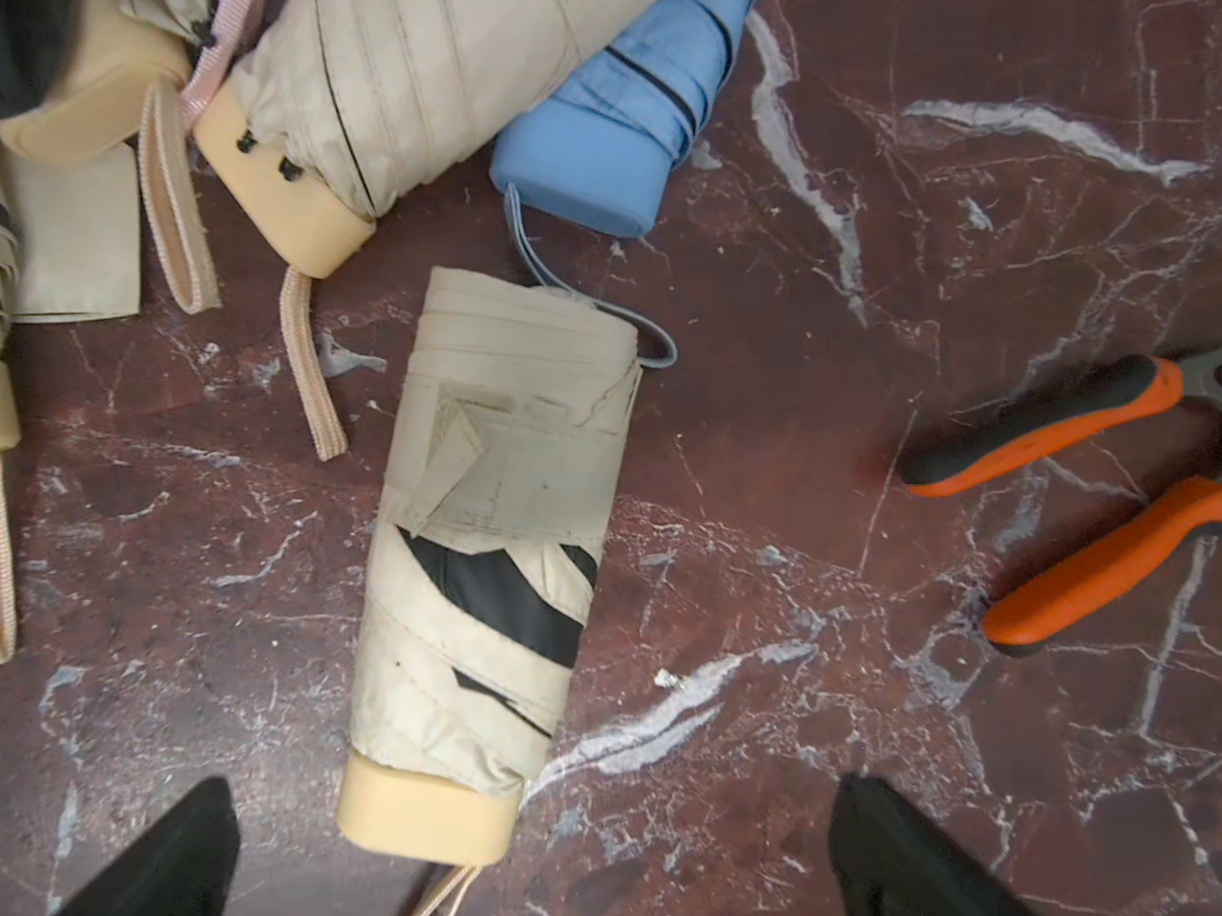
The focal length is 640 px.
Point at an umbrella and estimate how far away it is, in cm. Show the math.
Pixel: (513, 414)
Endpoints: (422, 858), (540, 288)
Size in the image = √((540 - 422)² + (858 - 288)²) = 582 px
True size ≈ 15.7 cm
Depth = focal length × true size / size in the image = 640 × 15.7 / 582 = 17.3 cm
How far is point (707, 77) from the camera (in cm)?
19.0
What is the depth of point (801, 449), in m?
0.23
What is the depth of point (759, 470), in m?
0.23
